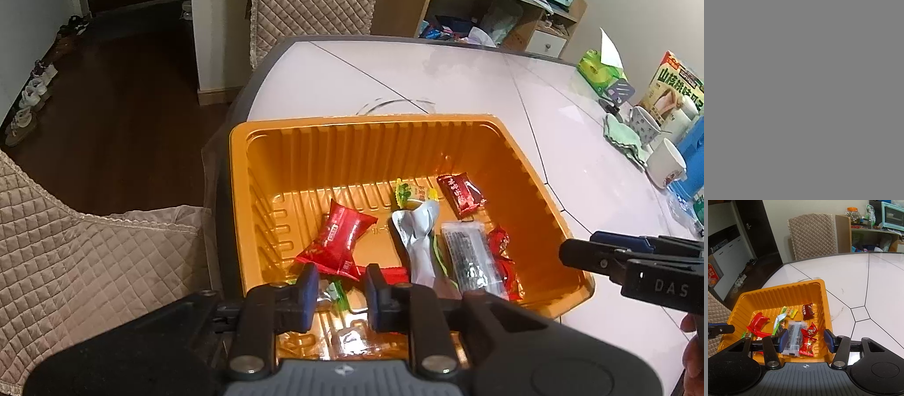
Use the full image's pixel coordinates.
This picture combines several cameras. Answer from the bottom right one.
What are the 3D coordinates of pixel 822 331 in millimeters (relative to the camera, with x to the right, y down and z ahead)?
(34, 72, 231)

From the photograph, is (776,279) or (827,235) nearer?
(776,279)

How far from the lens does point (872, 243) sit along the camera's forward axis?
3.775 ft

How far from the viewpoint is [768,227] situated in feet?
7.50

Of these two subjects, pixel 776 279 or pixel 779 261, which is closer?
pixel 776 279

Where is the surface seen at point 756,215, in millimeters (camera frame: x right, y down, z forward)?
(-1229, -2074, 2048)

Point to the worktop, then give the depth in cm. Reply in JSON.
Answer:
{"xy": [881, 290], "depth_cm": 31.9}

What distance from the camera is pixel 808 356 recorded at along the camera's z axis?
0.724 feet

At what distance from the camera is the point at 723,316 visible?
677 mm

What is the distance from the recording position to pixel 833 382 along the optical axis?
0.133ft

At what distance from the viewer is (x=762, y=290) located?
323 millimetres

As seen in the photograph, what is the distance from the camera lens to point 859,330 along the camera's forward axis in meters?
0.25

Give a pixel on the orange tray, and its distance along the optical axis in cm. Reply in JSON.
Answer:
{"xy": [782, 290], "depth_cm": 31.5}

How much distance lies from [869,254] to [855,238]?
2.813 ft

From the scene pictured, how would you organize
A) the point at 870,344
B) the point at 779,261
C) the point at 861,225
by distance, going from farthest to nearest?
the point at 779,261 → the point at 861,225 → the point at 870,344

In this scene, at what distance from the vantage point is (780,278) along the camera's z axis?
47.3cm

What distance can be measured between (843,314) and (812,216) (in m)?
1.00

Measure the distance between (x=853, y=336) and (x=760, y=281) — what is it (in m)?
1.99

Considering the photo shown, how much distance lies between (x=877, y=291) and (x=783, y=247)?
125.3 centimetres
